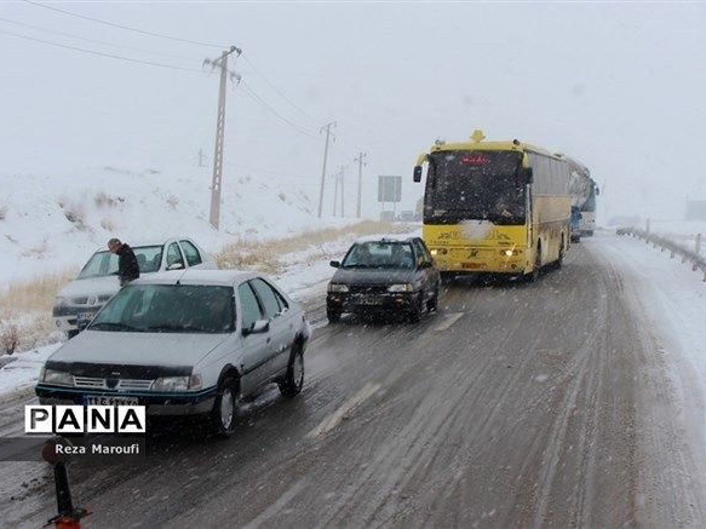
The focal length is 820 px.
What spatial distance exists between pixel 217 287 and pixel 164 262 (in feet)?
23.2

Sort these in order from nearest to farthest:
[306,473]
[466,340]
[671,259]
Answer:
[306,473]
[466,340]
[671,259]

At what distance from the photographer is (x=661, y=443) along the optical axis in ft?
24.6

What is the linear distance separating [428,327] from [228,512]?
9265 millimetres

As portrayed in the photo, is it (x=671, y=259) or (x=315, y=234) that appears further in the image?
(x=315, y=234)

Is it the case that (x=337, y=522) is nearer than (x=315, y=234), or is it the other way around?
(x=337, y=522)

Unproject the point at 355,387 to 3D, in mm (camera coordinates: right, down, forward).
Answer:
(30, 1480, 9806)

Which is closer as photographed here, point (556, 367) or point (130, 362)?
point (130, 362)

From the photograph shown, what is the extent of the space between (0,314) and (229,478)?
39.5ft

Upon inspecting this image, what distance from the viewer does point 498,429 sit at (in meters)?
7.95

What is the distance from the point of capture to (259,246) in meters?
36.0

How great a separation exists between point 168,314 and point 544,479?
398cm

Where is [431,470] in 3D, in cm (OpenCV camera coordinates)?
(65, 169, 671)

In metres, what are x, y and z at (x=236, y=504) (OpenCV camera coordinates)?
(-0.84, 1.73, 5.91)

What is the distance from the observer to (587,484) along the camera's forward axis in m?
6.38

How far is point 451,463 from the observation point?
6898 mm

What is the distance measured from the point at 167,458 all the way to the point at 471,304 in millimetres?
11750

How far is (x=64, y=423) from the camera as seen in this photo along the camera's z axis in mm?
5673

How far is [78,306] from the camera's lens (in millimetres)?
13821

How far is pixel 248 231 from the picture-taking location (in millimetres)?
52374

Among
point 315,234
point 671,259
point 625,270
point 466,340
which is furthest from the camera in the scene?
point 315,234

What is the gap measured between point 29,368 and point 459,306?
9367 millimetres

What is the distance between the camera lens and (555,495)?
241 inches
